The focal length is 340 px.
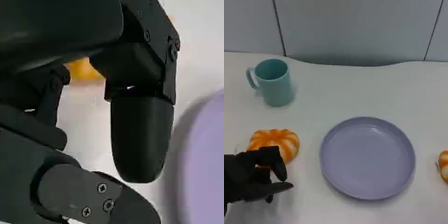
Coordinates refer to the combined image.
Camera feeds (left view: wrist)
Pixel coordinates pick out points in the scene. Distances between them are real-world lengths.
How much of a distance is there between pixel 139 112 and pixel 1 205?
66mm

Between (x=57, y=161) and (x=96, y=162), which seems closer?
(x=57, y=161)

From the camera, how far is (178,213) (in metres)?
0.242

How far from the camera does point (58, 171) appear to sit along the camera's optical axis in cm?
9.4

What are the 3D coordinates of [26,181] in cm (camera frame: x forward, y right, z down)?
(8.9, -2.3, 1.8)

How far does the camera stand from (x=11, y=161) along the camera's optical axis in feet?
0.283

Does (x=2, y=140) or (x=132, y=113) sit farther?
(x=132, y=113)

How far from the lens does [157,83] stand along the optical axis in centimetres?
13.4

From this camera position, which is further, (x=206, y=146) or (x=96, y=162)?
(x=206, y=146)

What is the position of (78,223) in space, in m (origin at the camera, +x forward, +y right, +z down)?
(0.202, -0.020, 0.068)

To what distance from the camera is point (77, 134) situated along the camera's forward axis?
0.219 m

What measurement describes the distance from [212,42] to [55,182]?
10.51 inches

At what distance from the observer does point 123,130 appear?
0.138 m

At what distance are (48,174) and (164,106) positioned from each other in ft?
0.197

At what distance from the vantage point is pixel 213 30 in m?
0.326

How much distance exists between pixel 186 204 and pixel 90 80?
0.106 metres

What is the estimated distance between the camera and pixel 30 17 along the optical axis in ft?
0.226
